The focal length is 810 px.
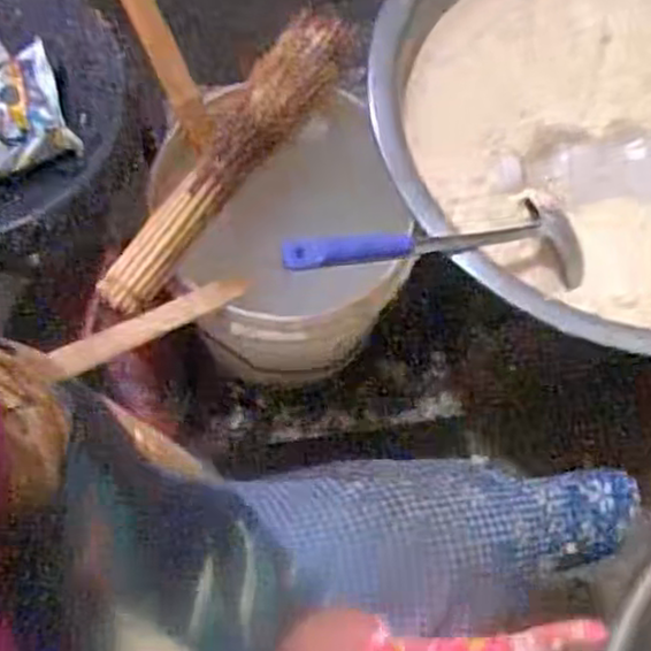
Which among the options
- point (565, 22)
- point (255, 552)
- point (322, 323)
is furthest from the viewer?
point (565, 22)

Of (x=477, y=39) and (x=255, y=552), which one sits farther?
(x=477, y=39)

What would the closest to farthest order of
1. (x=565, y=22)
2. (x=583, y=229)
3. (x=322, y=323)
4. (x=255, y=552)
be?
(x=255, y=552) < (x=322, y=323) < (x=583, y=229) < (x=565, y=22)

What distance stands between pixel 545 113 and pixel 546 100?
0.017 metres

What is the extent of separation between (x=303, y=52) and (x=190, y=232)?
0.202 meters

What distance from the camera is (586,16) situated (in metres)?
0.926

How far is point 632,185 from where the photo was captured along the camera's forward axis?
85.0 cm

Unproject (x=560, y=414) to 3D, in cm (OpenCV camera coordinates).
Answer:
(26.9, 10.3, 93.9)

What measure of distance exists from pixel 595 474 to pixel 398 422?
0.345 m

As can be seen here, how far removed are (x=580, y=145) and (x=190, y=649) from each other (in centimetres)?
65.8

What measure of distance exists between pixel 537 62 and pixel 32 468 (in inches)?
29.14

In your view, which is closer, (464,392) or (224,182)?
(224,182)

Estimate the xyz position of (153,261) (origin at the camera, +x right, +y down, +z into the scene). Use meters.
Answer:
(-0.153, -0.057, 0.720)

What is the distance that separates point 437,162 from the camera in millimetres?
840

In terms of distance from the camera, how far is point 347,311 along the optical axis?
740 mm

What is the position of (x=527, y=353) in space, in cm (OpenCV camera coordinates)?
(23.0, 3.3, 93.7)

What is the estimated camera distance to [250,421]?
95.8cm

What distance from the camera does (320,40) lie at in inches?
30.36

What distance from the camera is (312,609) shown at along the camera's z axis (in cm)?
42.0

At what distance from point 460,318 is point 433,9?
0.334 m

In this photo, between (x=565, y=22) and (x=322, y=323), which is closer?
(x=322, y=323)

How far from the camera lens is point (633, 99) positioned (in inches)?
34.95

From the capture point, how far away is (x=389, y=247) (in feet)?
2.200
